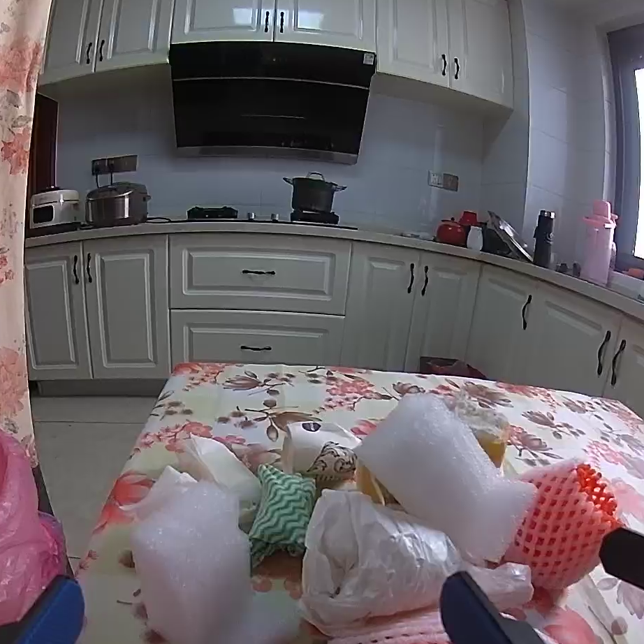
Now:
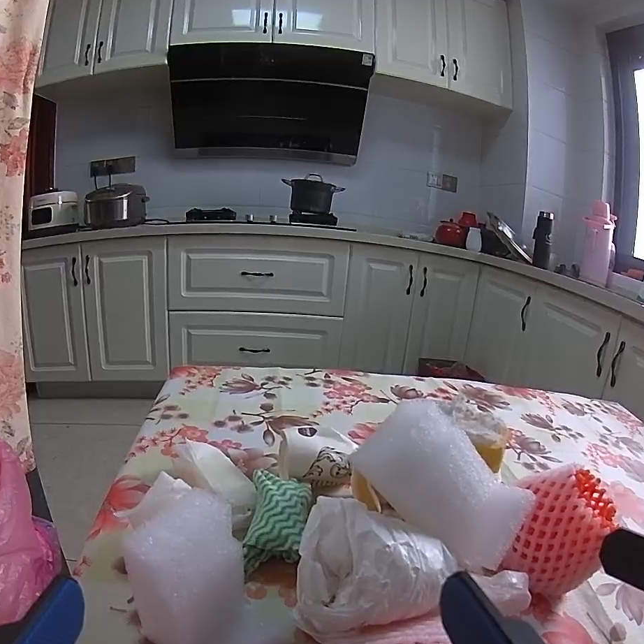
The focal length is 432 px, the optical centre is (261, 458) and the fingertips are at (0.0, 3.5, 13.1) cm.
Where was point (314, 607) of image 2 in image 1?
[320, 598]
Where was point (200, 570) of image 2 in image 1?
[209, 561]
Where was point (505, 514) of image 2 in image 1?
[507, 507]
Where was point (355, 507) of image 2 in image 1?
[360, 499]
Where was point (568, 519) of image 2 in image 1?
[569, 513]
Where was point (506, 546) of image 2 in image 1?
[509, 539]
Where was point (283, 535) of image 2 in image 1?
[288, 528]
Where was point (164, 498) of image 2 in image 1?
[171, 491]
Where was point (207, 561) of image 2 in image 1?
[215, 551]
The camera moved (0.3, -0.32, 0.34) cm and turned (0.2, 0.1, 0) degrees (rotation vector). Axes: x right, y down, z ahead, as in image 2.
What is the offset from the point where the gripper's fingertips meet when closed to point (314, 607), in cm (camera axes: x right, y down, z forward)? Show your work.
Same point in image 1: (320, 598)
Lens distortion: small
Corrected for the turn = (320, 598) rotated by (-0.2, -0.1, 0) degrees = (319, 600)
Disparity in y = 600 - 607 = -7 px, too small to triangulate
Depth ≈ 21.5 cm
Right of the camera ≈ 2.8 cm
Down from the camera ≈ 7.8 cm
Offset = (right, down, depth) - fingertips = (2.8, 7.8, 21.5) - (0.0, 3.5, 13.1) = (2.8, 4.3, 8.4) cm
Is that point where the fingertips would close? no
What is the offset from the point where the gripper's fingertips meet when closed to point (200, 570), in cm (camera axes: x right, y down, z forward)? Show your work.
Same point in image 1: (209, 561)
Lens distortion: small
Corrected for the turn = (209, 561) rotated by (-0.2, -0.1, 0) degrees = (208, 563)
Disparity in x = 208 - 200 = 8 px, too small to triangulate
Depth ≈ 19.5 cm
Right of the camera ≈ -2.8 cm
Down from the camera ≈ 5.2 cm
Offset = (right, down, depth) - fingertips = (-2.8, 5.2, 19.5) - (0.0, 3.5, 13.1) = (-2.8, 1.7, 6.4) cm
Is that point where the fingertips would close? no
